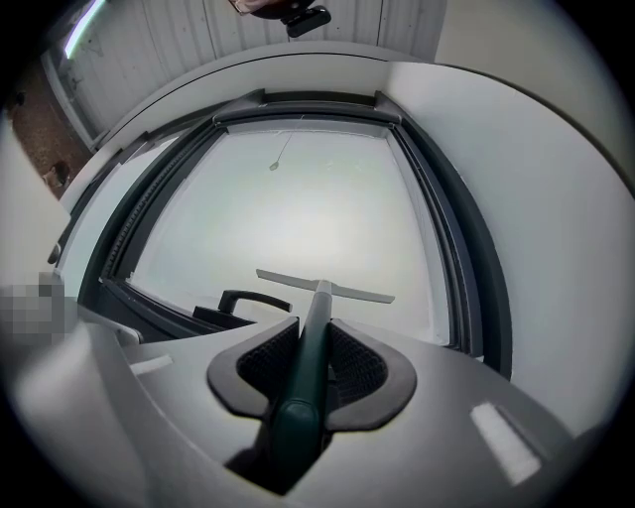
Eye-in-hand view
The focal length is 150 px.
Estimate the camera's range to the squeegee at x=320, y=294. (in inches) Spell it out.
Six inches.
Estimate the camera's range to the surface at x=249, y=286. (in inches) Spell it out.
Ten inches.
Estimate the camera's range to the surface at x=395, y=227. (in inches) Spell it out.
Thirteen inches.
Estimate the camera's range to the surface at x=441, y=201. (in inches) Spell it out.
Ten inches.
Estimate the camera's range to the surface at x=377, y=251. (in inches) Spell it out.
Twelve inches.
Estimate the camera's range to the surface at x=284, y=254. (in inches) Spell it out.
Eleven inches.
The surface at x=249, y=286 is how far from the squeegee at x=320, y=294 in inches? Spell it out.
Seven inches.
